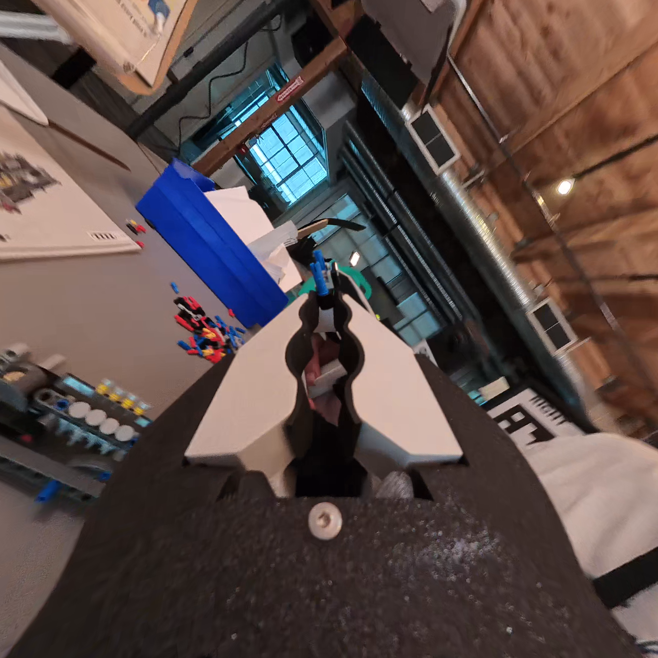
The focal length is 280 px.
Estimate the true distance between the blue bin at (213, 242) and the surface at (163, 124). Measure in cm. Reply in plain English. The surface at (163, 124) lies at a distance from the blue bin at (213, 242) of about 566.9 centimetres.
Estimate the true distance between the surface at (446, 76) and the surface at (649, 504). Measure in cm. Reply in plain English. The surface at (649, 504) lies at a distance from the surface at (446, 76) of about 448.6 centimetres.
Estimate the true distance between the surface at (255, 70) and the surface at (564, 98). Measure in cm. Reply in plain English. The surface at (564, 98) lies at a distance from the surface at (255, 70) of about 486.7 centimetres.
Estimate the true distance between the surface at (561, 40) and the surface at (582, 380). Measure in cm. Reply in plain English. The surface at (582, 380) lies at a distance from the surface at (561, 40) of about 354.0 centimetres.
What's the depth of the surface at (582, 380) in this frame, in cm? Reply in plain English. In camera coordinates, the surface at (582, 380) has a depth of 354.9 centimetres.
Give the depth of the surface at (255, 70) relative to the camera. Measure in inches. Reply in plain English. The surface at (255, 70) appears at a camera distance of 186.8 inches.
